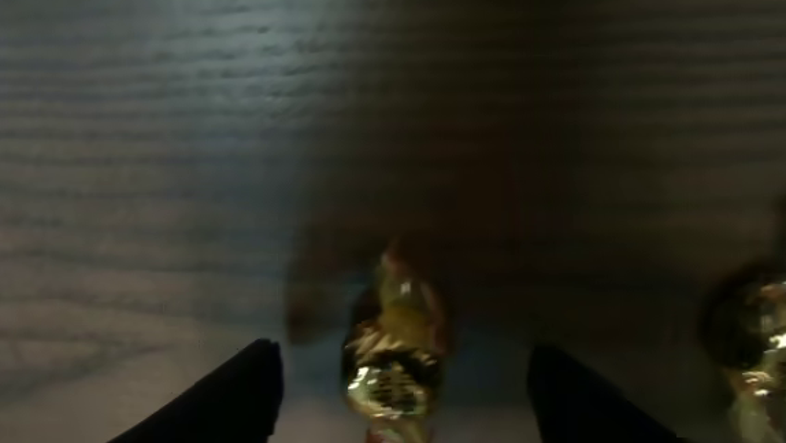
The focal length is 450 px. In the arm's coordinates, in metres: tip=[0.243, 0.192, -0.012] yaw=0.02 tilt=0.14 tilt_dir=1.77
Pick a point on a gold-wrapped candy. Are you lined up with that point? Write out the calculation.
Gold-wrapped candy: at (392, 353)
Going straight down, the gripper lands at: (412, 343)
Error right in the picture ≈ -0.005 m
Error up in the picture ≈ 0.001 m
Picture right, in the arm's axes = (cos(yaw), sin(yaw)) = (cos(0.02), sin(0.02)) = (1.000, 0.020)
Picture up, in the arm's axes = (-sin(yaw), cos(yaw)) = (-0.020, 1.000)
Move = error right · picture right + error up · picture up = -0.005 · (1.000, 0.020) + 0.001 · (-0.020, 1.000) = (-0.005, 0.001) m
New position = tip + move = (0.243, 0.192) + (-0.005, 0.001) = (0.238, 0.193) m
Length of the move = √((-0.005)² + 0.001²) = 0.005 m
Lined up (within 0.02 m)? 0.005 < 0.02, so yes
